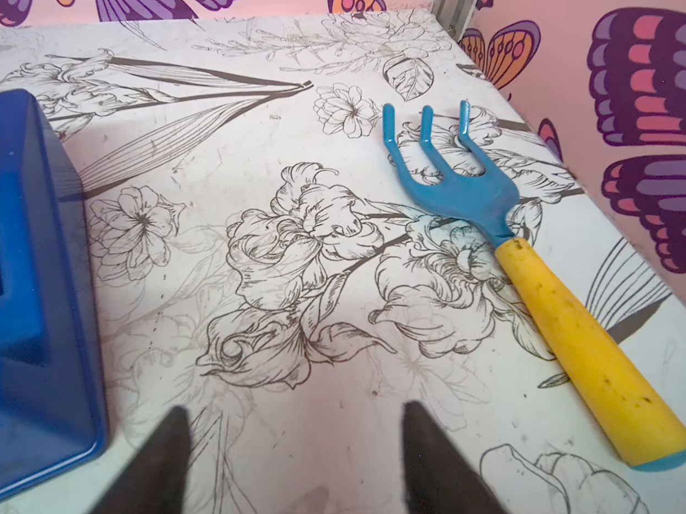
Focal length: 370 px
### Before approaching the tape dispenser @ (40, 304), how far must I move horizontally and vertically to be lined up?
3.7 in left and 0.1 in up in the tool frame.

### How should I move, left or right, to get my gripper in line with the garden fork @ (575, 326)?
I'd say right.

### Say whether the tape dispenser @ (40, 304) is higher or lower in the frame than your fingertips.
In the frame, the tape dispenser @ (40, 304) appears higher than the fingertips.

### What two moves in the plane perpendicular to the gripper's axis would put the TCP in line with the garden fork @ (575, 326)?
The in-plane displacement from the gripper axis to the garden fork @ (575, 326) amounts to 5.0 in right and 1.2 in down.

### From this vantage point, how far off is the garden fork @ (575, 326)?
Close to 6.7 in.

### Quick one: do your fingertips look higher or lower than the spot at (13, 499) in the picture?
The fingertips are higher in the picture.

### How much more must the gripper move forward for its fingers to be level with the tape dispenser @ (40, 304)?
Approximately 1.7 in.

